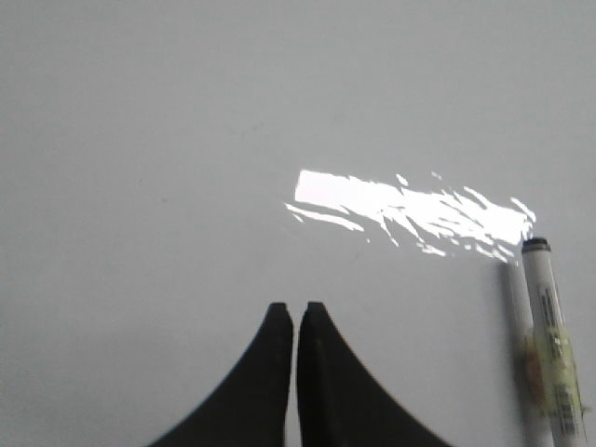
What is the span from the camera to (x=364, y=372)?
83mm

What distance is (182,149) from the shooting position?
0.911 ft

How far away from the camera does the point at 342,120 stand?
0.309m

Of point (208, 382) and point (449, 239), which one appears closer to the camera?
point (208, 382)

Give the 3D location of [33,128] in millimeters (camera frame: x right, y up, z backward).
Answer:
(-152, 44, -266)

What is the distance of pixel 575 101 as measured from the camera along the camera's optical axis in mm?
354

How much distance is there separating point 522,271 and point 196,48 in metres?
0.255

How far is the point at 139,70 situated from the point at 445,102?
0.691ft

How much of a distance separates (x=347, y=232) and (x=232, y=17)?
0.581 feet

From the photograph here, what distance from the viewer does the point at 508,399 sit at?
0.823 ft

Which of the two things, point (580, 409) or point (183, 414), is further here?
point (580, 409)

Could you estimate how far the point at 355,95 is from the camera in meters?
0.319

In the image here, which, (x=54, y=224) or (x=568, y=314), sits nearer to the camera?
(x=54, y=224)

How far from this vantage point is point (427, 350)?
0.254 m

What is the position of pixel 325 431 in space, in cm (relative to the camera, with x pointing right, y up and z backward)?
(0.4, -3.2, -6.6)

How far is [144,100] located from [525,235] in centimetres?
25.6

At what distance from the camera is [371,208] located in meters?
0.284

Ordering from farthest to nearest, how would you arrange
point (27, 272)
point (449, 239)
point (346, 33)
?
point (346, 33) > point (449, 239) > point (27, 272)

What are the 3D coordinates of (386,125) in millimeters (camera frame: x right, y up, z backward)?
(60, 54, -313)

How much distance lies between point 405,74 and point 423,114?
1.39 inches

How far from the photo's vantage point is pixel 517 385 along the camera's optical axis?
0.837 ft

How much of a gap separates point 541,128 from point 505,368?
178mm

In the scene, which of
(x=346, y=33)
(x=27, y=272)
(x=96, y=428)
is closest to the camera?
(x=96, y=428)
